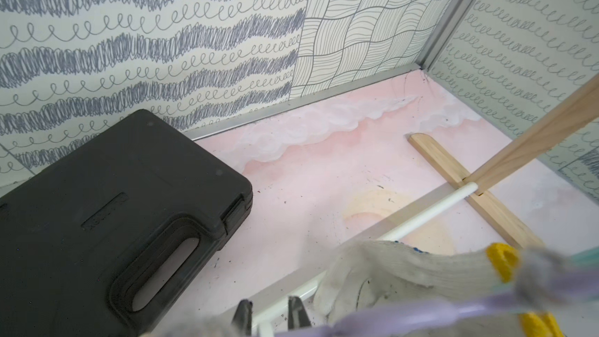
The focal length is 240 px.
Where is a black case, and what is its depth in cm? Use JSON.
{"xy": [46, 264], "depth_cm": 19.5}
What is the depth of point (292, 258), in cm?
28.3
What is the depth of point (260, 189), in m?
0.33
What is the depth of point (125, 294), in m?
0.22
